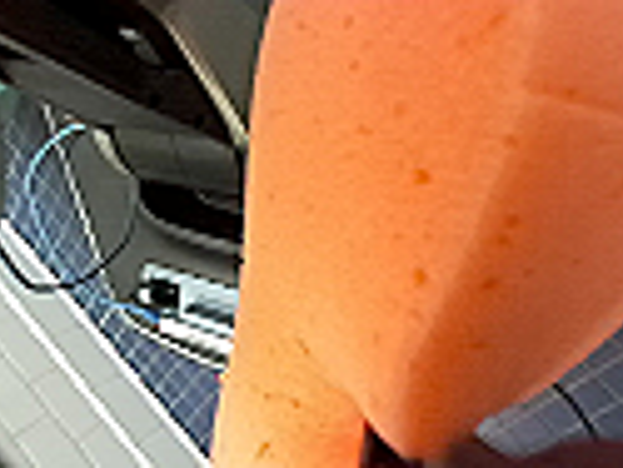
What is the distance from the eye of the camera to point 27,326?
3.318ft

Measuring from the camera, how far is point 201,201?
0.496 metres

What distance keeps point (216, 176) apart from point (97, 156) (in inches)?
9.09

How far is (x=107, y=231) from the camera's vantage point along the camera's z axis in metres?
0.504

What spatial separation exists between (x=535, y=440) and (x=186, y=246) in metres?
0.672

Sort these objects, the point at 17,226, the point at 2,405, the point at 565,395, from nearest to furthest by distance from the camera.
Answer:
the point at 565,395 → the point at 2,405 → the point at 17,226

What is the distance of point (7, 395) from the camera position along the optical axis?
896 millimetres

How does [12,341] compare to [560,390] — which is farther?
[12,341]

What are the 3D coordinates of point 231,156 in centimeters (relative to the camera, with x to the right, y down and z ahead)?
(-5.8, -5.7, 32.1)

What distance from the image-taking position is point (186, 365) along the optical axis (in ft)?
3.238

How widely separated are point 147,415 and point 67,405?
6.70 inches

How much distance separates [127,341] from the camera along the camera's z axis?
41.41 inches

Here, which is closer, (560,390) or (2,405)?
(560,390)

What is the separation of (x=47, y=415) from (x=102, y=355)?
0.179 m

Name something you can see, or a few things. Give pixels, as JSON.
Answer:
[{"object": "orange sponge", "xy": [480, 211]}]

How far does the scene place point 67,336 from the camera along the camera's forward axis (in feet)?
3.441

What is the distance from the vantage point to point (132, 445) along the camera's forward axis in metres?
0.961

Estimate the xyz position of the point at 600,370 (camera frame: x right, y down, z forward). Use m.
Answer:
(0.429, 0.203, 0.624)
